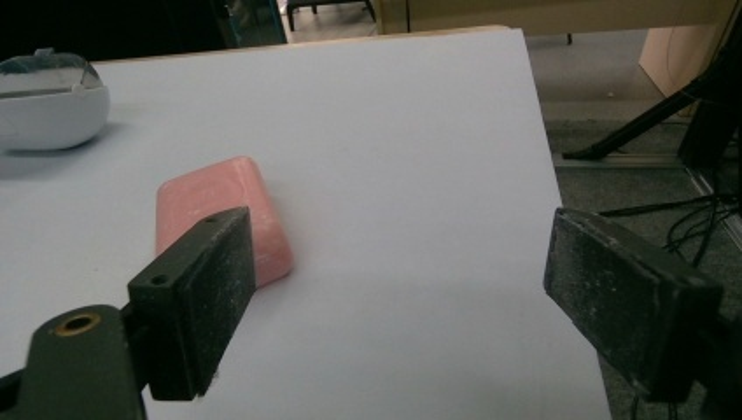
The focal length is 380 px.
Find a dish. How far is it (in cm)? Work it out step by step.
Location: (49, 98)
Edge pixels: (55, 53), (55, 149)
Apparent size = 149 − 53 = 96 px
True size ≈ 7.5 cm
Distance = focal length × true size / apparent size = 380 × 7.5 / 96 = 29.7 cm
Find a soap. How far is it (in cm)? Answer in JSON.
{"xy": [217, 186], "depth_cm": 18.0}
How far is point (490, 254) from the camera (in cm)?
15.6
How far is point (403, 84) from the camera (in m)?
0.313
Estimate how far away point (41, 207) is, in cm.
25.4
